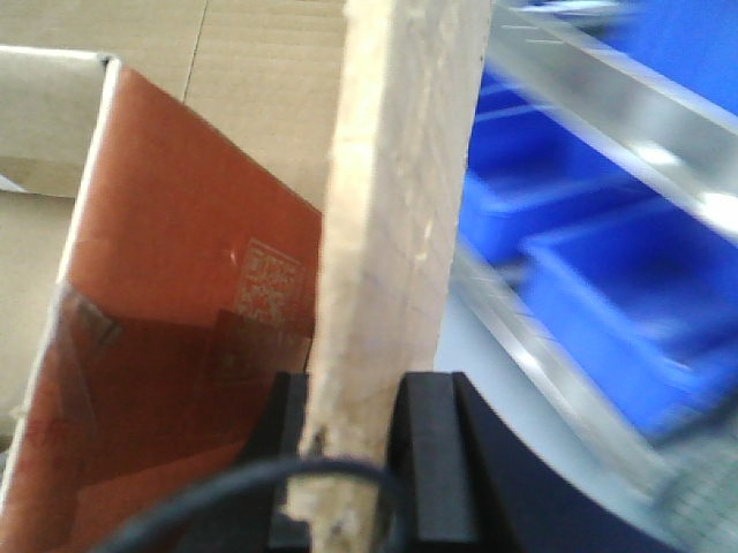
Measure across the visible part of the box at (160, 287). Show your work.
Actual span ≈ 12.7 cm
Opposite edges: (160, 90), (160, 498)
Span in the image = 498 − 90 = 408 px
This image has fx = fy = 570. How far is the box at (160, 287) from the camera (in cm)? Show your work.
Distance = focal length × actual span ÷ span in the image = 570 × 12.7 ÷ 408 = 17.7 cm
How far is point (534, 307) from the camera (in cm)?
106.7
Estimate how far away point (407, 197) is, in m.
0.108
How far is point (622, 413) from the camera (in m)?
0.986
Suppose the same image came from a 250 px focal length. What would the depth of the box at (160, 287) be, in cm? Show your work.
Distance = focal length × actual span ÷ span in the image = 250 × 12.7 ÷ 408 = 7.8 cm
